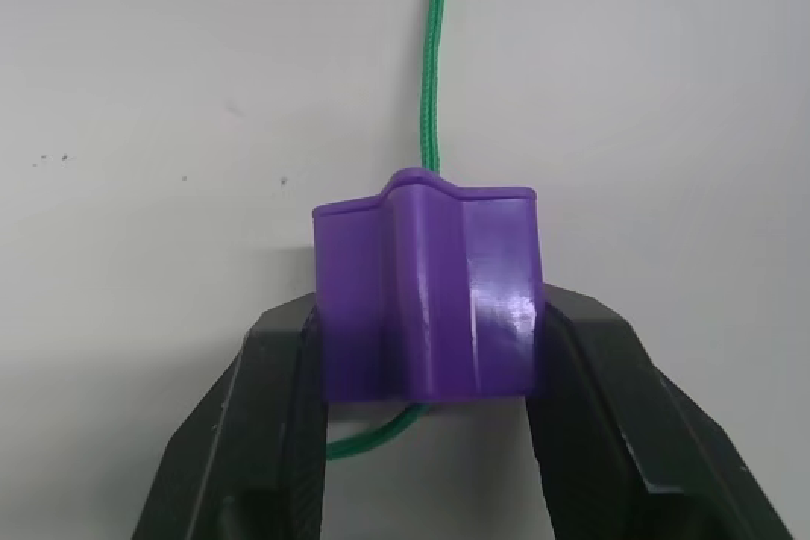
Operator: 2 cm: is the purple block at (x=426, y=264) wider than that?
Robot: Yep.
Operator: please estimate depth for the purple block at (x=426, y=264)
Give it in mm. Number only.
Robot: 79
